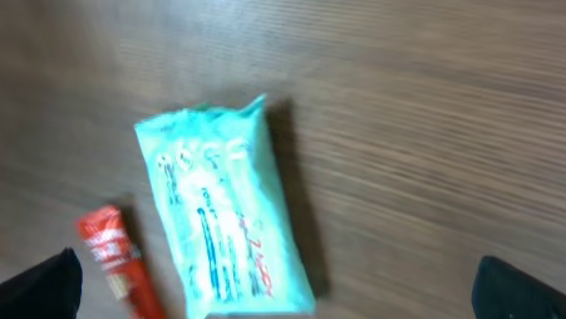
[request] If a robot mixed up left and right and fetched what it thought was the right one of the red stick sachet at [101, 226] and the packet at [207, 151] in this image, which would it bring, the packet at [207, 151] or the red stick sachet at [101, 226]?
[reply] the red stick sachet
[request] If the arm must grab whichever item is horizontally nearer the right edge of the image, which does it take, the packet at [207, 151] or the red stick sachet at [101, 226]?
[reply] the packet
